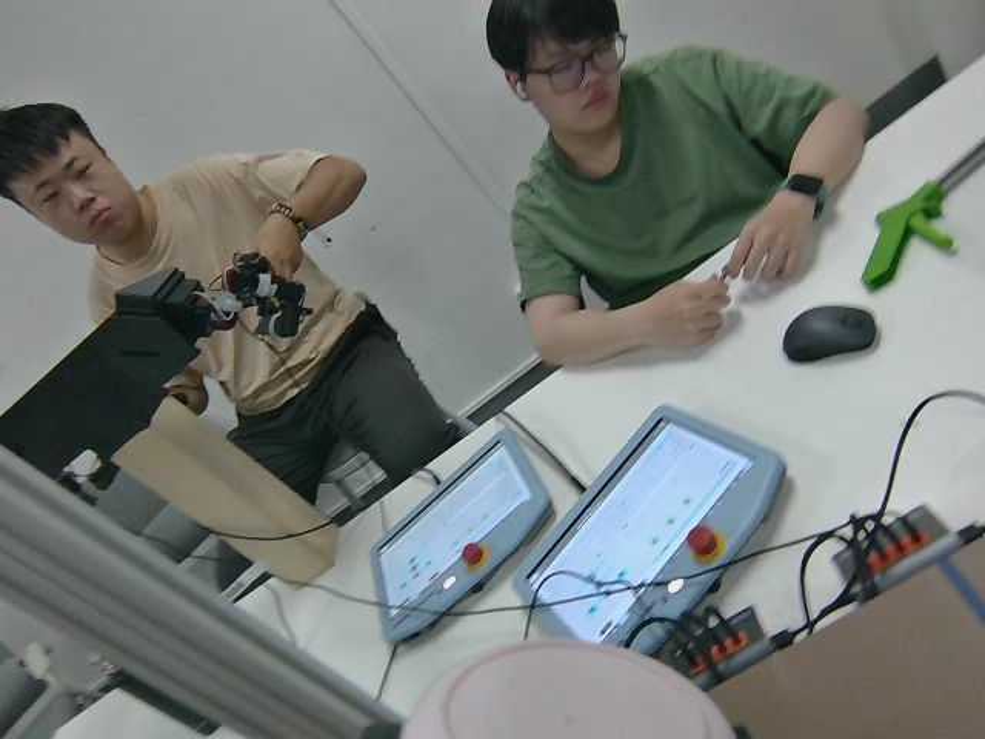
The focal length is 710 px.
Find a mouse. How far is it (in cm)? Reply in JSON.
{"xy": [822, 331], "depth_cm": 81.8}
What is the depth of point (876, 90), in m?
2.228
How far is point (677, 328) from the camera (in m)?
0.965
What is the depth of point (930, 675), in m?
0.453
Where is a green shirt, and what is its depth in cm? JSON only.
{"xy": [716, 122], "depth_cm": 112.3}
